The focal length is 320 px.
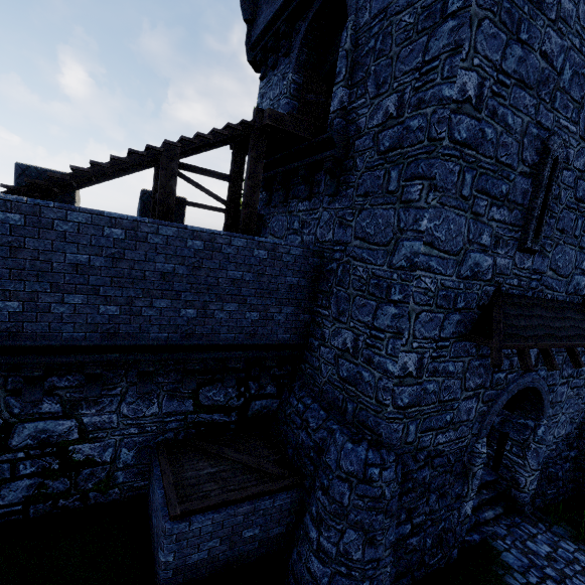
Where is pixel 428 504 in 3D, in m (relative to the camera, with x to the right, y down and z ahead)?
(2.98, 4.66, 6.89)

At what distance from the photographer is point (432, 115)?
19.0 ft

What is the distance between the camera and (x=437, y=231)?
586cm

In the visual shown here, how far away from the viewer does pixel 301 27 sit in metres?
10.4

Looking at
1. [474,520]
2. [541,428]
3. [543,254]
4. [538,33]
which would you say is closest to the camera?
[538,33]

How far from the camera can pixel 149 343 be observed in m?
6.73

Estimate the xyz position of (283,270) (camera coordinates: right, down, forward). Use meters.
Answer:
(-0.22, -0.53, 7.98)

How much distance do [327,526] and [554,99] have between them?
9.63 metres

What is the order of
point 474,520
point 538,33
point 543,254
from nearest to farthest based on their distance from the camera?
point 538,33 < point 543,254 < point 474,520

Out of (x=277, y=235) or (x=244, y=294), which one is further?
(x=277, y=235)

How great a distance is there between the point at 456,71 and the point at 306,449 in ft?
25.9

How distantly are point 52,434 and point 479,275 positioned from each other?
9487mm

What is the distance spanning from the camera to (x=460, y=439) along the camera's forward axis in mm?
7483

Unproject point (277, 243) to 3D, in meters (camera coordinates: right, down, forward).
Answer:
(-0.36, -1.17, 7.78)

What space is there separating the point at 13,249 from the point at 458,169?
781 centimetres

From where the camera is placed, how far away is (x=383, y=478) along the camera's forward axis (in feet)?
19.4

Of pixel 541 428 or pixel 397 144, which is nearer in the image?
pixel 397 144

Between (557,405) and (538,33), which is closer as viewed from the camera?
(538,33)

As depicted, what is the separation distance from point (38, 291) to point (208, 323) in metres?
3.14

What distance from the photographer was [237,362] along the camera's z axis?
797 centimetres

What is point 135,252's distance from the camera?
6373 mm

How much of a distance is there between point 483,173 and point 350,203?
2.66 m

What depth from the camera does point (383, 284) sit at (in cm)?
647
